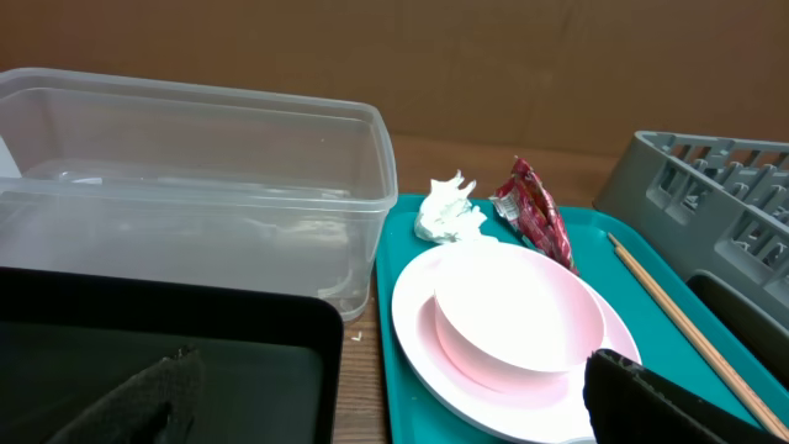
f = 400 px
Considering the location of the teal plastic tray at (425,423), what displacement along the camera's left/right, up/down and forward/back would the red wrapper at (524,204) need to reach it?
=> 11.8 centimetres to the left / 14.5 centimetres down / 17.8 centimetres back
For the teal plastic tray at (425,423) to reach the location of the white tissue at (450,220), what distances along the camera's left/right, up/down and forward/back are needed?
=> 3.5 centimetres to the right / 12.8 centimetres up / 14.8 centimetres forward
